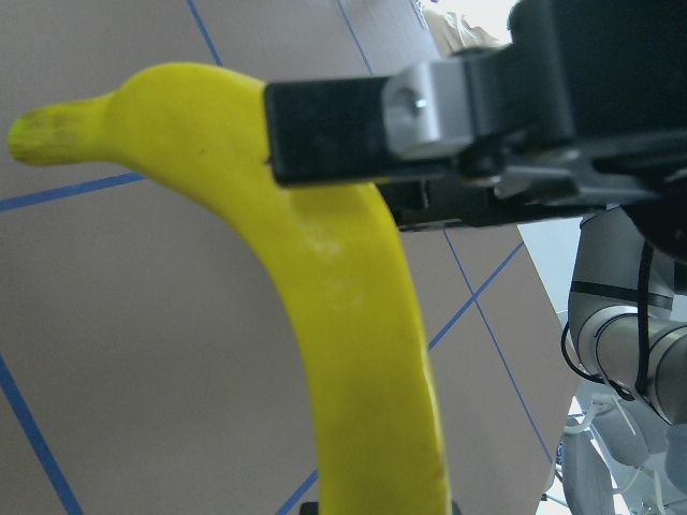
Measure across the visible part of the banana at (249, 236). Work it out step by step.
Physical size: about 13.9 cm
Opposite edges: (121, 87), (444, 462)
Size in pixels = sqrt((444 - 121)^2 + (462 - 87)^2) = 495 px
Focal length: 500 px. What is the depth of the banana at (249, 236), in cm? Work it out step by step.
Distance = focal length * physical size / size in pixels = 500 * 13.9 / 495 = 14.0 cm
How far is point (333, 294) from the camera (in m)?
0.133
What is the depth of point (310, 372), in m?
0.139
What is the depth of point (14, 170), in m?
0.449
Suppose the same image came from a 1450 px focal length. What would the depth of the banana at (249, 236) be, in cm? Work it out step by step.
Distance = focal length * physical size / size in pixels = 1450 * 13.9 / 495 = 40.7 cm
